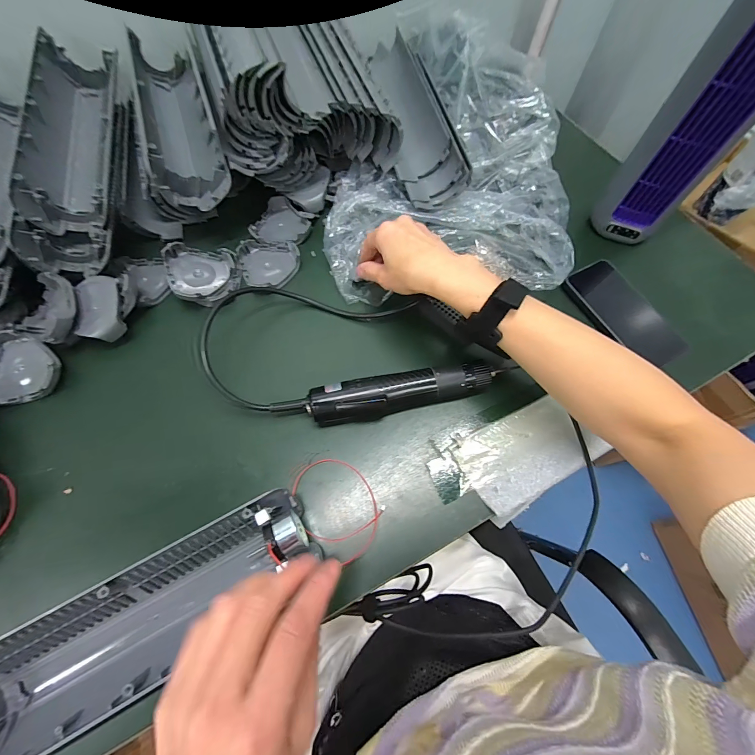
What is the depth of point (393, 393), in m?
0.35
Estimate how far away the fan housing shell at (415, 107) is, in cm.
46.9
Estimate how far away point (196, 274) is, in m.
0.41
